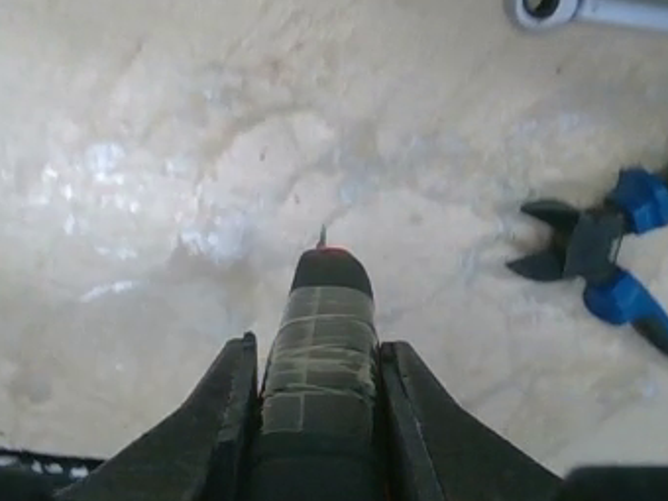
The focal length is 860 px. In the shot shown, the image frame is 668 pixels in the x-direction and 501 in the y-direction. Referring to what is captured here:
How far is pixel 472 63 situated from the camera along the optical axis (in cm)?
27.2

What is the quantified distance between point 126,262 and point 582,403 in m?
0.192

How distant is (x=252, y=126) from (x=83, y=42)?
55mm

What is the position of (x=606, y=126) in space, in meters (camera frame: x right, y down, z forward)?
(0.095, -0.044, 0.297)

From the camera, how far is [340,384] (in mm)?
120

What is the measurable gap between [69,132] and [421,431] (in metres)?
0.178

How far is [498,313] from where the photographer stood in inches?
12.43

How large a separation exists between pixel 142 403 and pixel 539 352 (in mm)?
149

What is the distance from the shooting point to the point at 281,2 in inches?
9.71

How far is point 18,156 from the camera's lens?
243mm

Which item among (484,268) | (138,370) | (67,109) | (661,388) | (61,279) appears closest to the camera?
(67,109)

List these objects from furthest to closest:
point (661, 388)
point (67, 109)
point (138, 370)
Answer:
point (661, 388)
point (138, 370)
point (67, 109)

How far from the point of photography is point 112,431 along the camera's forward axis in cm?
28.9

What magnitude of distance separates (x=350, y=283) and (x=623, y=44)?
18.4 cm

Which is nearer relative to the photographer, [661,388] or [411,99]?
[411,99]

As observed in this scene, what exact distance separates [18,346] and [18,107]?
0.251 feet

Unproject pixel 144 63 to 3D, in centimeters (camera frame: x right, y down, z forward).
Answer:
(-5.5, -5.4, 24.3)

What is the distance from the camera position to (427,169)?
283mm

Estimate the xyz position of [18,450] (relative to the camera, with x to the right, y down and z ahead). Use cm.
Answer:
(-10.2, 6.5, 28.1)

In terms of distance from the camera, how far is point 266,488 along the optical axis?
0.102 m

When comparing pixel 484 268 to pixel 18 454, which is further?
pixel 484 268

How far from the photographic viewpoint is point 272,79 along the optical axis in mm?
255
